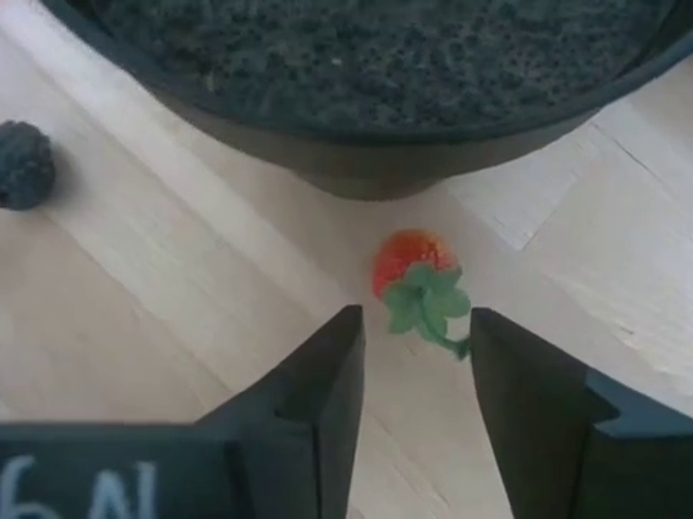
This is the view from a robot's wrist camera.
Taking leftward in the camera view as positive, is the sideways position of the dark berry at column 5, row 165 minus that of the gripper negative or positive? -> Positive
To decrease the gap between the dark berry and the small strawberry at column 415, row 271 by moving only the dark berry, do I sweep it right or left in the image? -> Right
